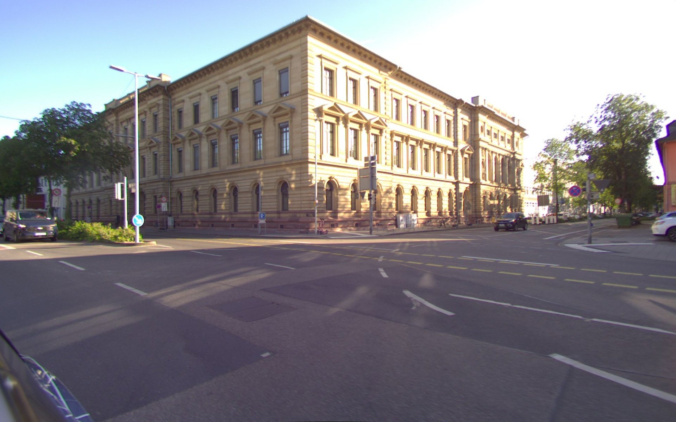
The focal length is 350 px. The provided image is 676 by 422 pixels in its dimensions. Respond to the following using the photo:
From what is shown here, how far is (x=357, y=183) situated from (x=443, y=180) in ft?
55.2

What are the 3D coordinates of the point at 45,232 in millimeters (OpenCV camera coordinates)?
(-17121, 1311, 20944)

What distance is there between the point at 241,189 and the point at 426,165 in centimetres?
2226

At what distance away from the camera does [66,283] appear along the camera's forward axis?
774 cm

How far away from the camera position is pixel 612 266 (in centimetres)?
962

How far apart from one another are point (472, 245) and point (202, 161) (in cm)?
2987

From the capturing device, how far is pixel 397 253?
1338 centimetres

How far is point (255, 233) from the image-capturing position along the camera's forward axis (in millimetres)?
29581

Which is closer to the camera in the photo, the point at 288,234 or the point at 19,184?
the point at 288,234

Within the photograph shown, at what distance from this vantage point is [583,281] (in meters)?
7.21

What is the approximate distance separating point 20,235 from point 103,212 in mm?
38555

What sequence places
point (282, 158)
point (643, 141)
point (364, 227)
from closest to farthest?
point (282, 158), point (364, 227), point (643, 141)

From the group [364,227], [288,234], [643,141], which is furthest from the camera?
[643,141]

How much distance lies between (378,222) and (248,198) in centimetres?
1255

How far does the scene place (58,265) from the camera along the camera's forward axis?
419 inches

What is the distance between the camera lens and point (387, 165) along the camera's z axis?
1402 inches

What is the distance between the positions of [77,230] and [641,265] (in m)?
27.2

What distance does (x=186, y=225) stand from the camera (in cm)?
3875

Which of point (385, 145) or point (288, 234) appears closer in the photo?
point (288, 234)

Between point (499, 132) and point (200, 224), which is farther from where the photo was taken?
point (499, 132)

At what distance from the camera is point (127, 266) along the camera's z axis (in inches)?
400

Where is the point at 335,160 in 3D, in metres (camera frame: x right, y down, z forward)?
(0.24, -4.11, 29.91)

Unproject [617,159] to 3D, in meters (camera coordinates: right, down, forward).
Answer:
(29.08, -5.03, 35.93)
